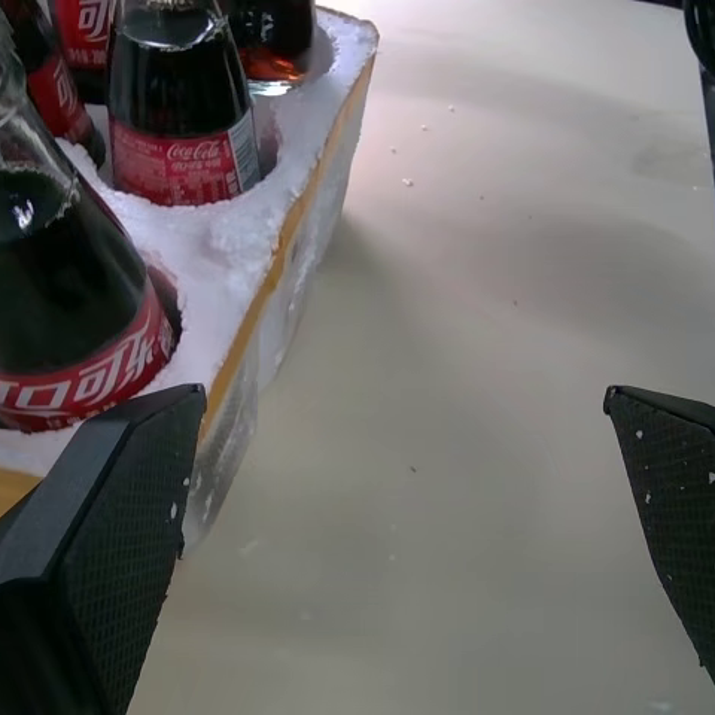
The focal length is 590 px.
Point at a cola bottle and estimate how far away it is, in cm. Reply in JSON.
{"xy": [179, 97], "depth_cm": 17.7}
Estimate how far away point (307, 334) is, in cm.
27.9
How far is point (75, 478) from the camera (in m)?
0.067
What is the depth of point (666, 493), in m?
0.085
